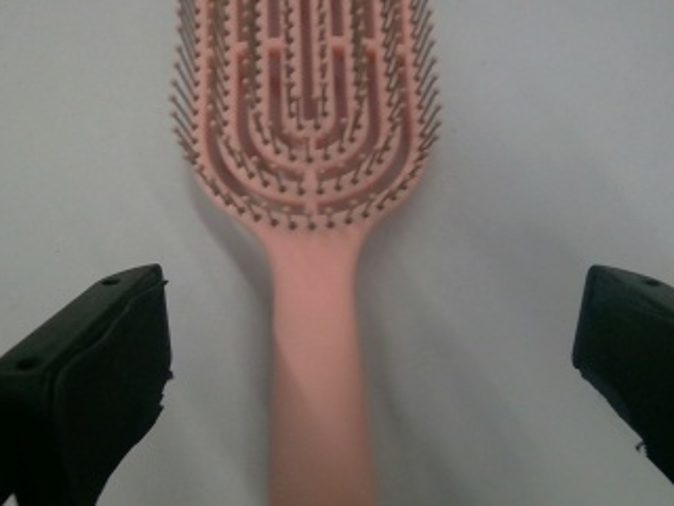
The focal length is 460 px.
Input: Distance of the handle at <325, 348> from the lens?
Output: 11.0 cm
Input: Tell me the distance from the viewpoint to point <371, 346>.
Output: 13.2 cm
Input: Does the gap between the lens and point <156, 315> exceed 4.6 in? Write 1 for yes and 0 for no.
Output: 0
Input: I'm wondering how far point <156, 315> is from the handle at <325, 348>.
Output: 4.1 cm
